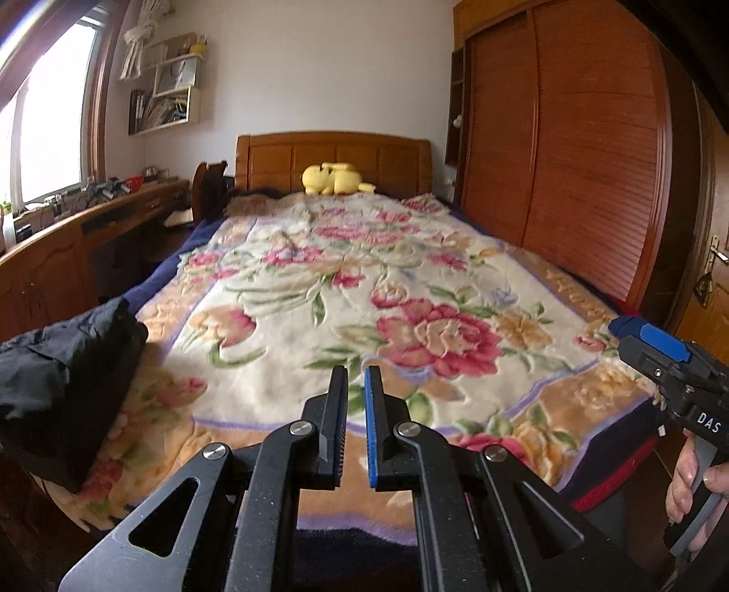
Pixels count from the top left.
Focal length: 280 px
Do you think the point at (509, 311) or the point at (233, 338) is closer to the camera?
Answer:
The point at (233, 338).
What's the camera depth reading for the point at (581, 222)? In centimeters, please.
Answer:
80.5 centimetres.
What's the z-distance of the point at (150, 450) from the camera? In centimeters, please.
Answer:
25.9 centimetres.
